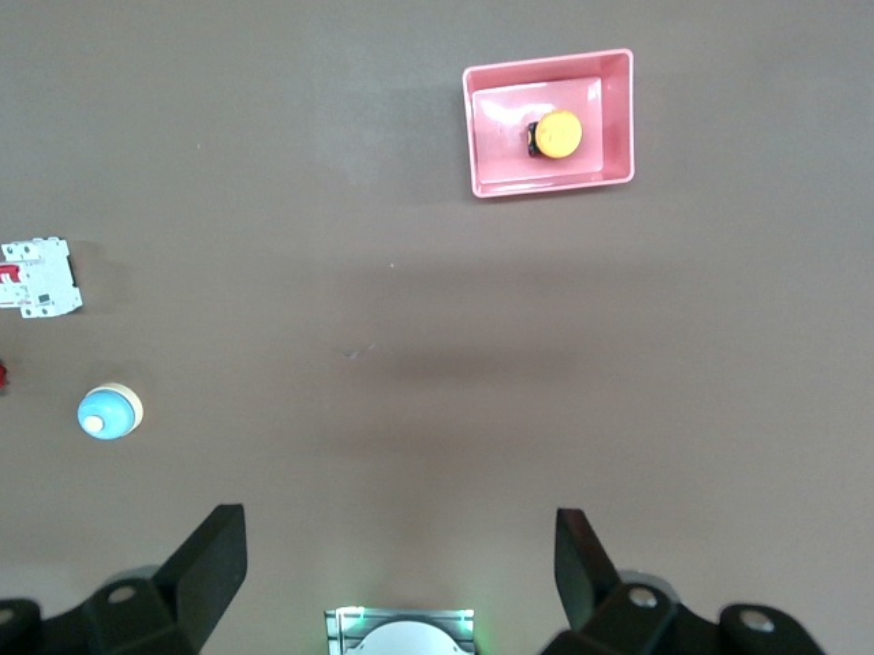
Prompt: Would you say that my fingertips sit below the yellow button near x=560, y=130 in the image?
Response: Yes.

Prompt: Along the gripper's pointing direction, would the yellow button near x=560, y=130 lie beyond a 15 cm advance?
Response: yes

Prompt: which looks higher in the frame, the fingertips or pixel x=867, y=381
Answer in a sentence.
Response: In the frame, pixel x=867, y=381 appears higher than the fingertips.

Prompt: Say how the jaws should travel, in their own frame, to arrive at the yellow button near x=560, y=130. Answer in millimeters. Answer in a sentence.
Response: In the end effector's own frame, reaching the yellow button near x=560, y=130 takes a move of 116 mm to the right, 196 mm up and 310 mm forward.

